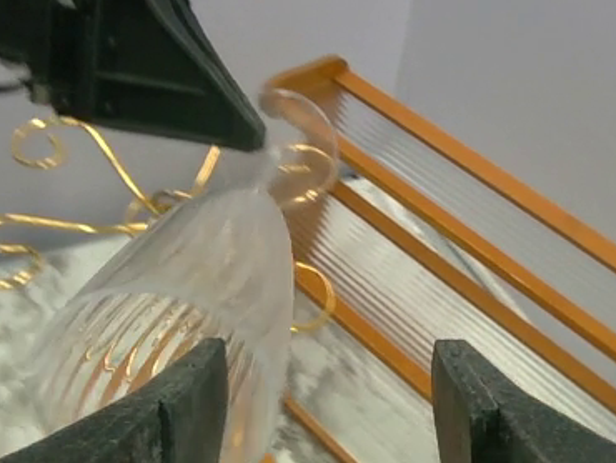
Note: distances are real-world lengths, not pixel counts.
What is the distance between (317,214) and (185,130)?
1.617 ft

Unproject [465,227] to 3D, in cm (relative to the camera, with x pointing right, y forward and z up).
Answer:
(12.6, 51.9, 0.3)

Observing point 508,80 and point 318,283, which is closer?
point 318,283

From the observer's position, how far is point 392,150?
618 millimetres

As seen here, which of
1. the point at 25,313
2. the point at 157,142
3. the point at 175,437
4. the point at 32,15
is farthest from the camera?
the point at 157,142

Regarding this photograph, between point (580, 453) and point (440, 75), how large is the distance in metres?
0.865

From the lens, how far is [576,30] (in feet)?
2.209

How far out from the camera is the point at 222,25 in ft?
2.612

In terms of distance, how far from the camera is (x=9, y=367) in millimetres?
724

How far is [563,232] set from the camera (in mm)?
530

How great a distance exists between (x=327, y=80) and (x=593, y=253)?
0.307 metres

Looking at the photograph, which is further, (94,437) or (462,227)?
(462,227)

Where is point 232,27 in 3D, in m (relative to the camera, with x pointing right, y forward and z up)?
(-0.089, 0.803, 0.242)

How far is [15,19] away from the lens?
0.317 metres

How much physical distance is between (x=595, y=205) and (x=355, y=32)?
396mm

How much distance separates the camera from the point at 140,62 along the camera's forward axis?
31.5 centimetres

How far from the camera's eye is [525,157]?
2.577 feet

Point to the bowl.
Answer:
[183,310]
